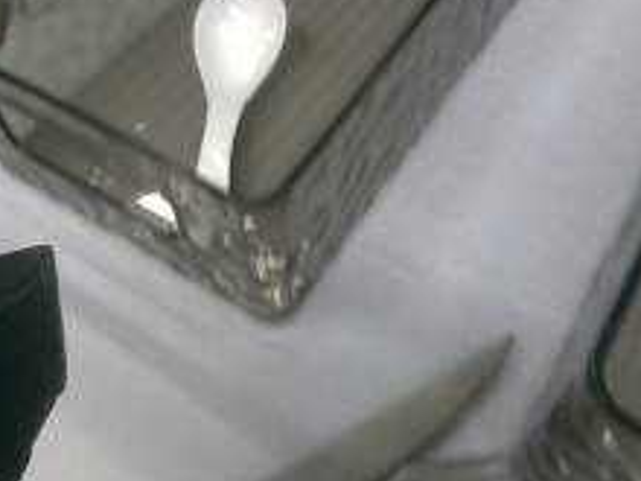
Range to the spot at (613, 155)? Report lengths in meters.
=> 0.265
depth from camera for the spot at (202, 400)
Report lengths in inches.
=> 8.3
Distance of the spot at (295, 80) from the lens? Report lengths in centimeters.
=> 29.0
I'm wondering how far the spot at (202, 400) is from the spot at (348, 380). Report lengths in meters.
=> 0.049
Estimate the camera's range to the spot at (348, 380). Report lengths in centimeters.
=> 21.5
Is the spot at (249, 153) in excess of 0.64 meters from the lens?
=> No.
